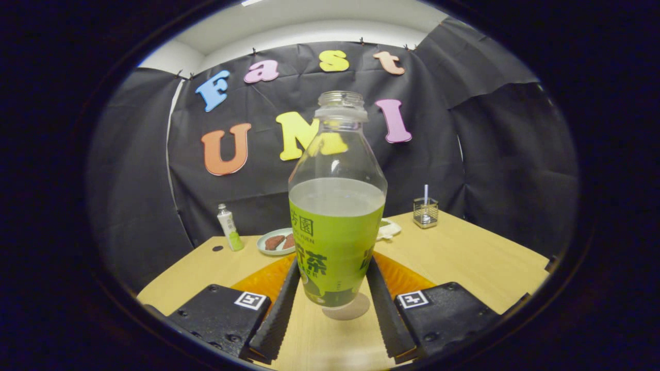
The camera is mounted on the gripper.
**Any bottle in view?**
yes

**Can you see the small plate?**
yes

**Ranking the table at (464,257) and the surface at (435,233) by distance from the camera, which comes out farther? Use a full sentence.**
Of the table at (464,257) and the surface at (435,233), the one sitting further away is the surface at (435,233).

